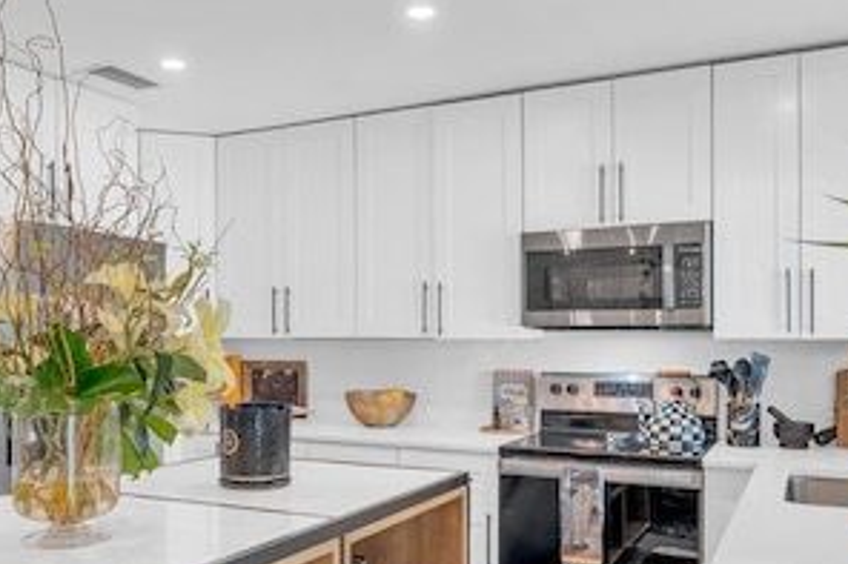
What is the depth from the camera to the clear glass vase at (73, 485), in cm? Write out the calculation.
Edges: (66, 411), (66, 547)
Real span across the view ≈ 24.3 cm
Span in pixels = 547 - 411 = 136 px
Focal length ≈ 840 px
Distance from the camera = focal length · real span / span in pixels = 840 · 24.3 / 136 = 150.1 cm
